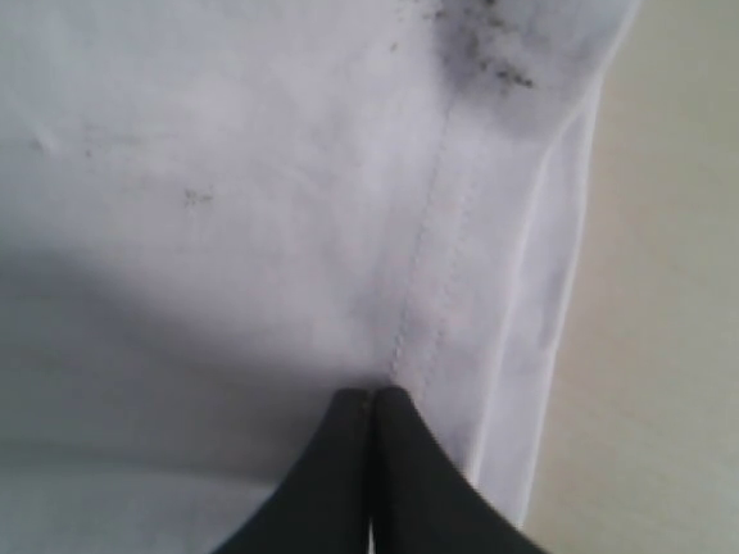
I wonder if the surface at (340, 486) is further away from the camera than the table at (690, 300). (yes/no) no
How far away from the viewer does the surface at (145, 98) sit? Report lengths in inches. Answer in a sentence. From the lens, the surface at (145, 98) is about 4.6 inches away.
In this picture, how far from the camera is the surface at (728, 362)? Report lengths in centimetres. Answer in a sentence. The surface at (728, 362) has a depth from the camera of 13.5 centimetres.
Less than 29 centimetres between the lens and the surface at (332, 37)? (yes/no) yes
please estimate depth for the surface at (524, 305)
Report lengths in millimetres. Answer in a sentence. The range from the camera to the surface at (524, 305) is 136 millimetres.
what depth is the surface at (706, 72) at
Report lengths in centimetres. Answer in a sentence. The surface at (706, 72) sits 13.0 centimetres from the camera.
